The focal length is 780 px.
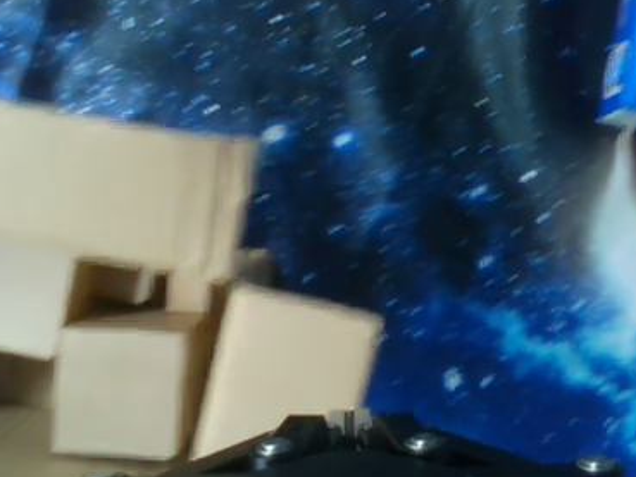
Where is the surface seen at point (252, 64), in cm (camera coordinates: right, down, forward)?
(-3.6, -9.7, 43.2)

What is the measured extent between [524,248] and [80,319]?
0.777 feet

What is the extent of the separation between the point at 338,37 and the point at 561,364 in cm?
22.1

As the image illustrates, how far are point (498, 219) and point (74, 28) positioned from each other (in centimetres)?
25.7

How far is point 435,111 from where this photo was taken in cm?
42.7

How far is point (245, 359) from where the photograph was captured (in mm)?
298

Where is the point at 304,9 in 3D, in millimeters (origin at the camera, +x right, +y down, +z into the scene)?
(-8, -127, 428)

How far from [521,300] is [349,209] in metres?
0.109

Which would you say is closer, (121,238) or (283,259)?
(121,238)

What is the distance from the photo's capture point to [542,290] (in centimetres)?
43.1

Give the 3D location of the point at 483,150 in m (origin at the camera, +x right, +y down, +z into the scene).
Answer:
(0.092, -0.049, 0.427)

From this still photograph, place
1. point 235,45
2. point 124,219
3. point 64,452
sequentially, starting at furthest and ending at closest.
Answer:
point 235,45, point 64,452, point 124,219

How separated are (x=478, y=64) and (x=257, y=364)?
221 mm

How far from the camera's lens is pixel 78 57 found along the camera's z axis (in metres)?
0.438

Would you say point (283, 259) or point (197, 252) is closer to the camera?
point (197, 252)

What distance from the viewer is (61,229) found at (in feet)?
0.971

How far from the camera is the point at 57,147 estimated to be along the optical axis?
0.279 metres

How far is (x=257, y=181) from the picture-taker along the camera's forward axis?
43.4cm

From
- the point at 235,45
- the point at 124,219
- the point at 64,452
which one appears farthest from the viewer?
the point at 235,45

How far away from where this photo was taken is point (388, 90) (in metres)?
0.428

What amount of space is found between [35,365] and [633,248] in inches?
13.22

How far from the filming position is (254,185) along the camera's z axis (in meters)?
0.435

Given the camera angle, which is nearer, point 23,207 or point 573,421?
point 23,207
